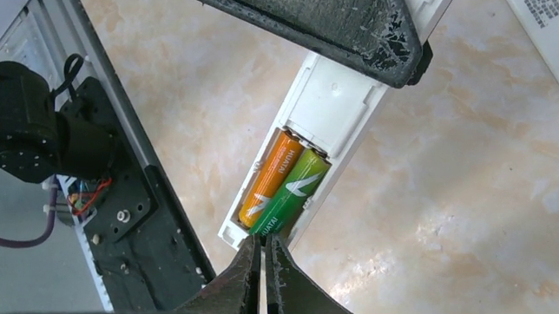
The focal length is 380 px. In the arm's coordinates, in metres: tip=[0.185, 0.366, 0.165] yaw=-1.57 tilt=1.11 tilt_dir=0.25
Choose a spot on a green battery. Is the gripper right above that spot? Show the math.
Green battery: pixel (299, 186)
Spot straight below the gripper: (359, 249)
Gap right in the image ~ 0.020 m (as if seen from straight overhead; perspective puts the point's pixel left of the landing spot)
Gap up in the image ~ 0.019 m
Image right, in the arm's axes = (cos(yaw), sin(yaw)) = (cos(-1.57), sin(-1.57)) = (0.001, -1.000)
Image up, in the arm's axes = (-sin(yaw), cos(yaw)) = (1.000, 0.001)
Move = gap right * image right + gap up * image up = 0.020 * (0.001, -1.000) + 0.019 * (1.000, 0.001) = (0.019, -0.020) m
New position = tip + move = (0.185, 0.366) + (0.019, -0.020) = (0.204, 0.346) m
Distance to move = sqrt(0.019**2 + (-0.020)**2) = 0.028 m
Lined up (within 0.02 m)? 0.028 >= 0.02, so no
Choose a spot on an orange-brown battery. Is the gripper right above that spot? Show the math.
Orange-brown battery: pixel (286, 151)
Spot straight below the gripper: (359, 249)
Gap right in the image ~ 0.017 m (as if seen from straight overhead; perspective puts the point's pixel left of the landing spot)
Gap up in the image ~ 0.030 m
Image right, in the arm's axes = (cos(yaw), sin(yaw)) = (cos(-1.57), sin(-1.57)) = (0.001, -1.000)
Image up, in the arm's axes = (-sin(yaw), cos(yaw)) = (1.000, 0.001)
Move = gap right * image right + gap up * image up = 0.017 * (0.001, -1.000) + 0.030 * (1.000, 0.001) = (0.030, -0.017) m
New position = tip + move = (0.185, 0.366) + (0.030, -0.017) = (0.215, 0.349) m
Distance to move = sqrt(0.030**2 + (-0.017)**2) = 0.034 m
Lined up (within 0.02 m)? 0.034 >= 0.02, so no
